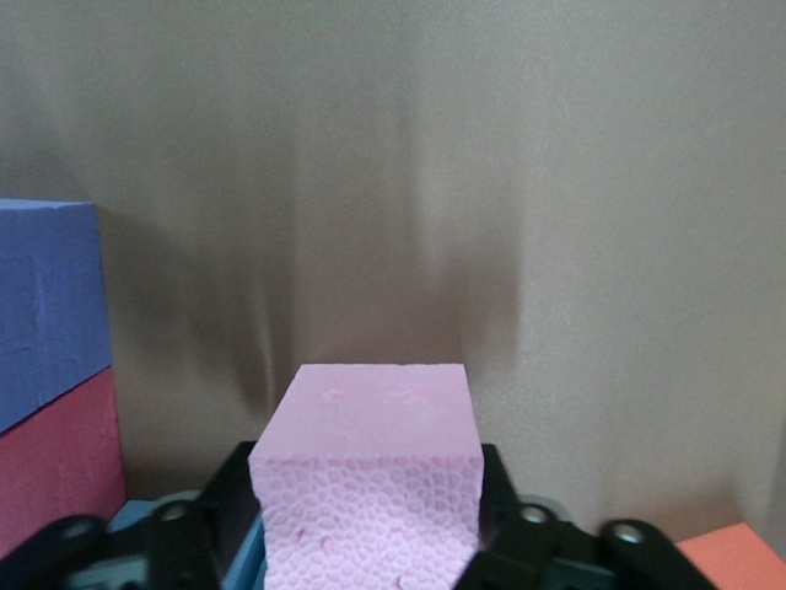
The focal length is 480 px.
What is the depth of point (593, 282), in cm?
16.6
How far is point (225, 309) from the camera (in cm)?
17.1
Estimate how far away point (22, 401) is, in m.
0.135
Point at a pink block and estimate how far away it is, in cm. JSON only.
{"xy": [366, 460], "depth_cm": 12.2}
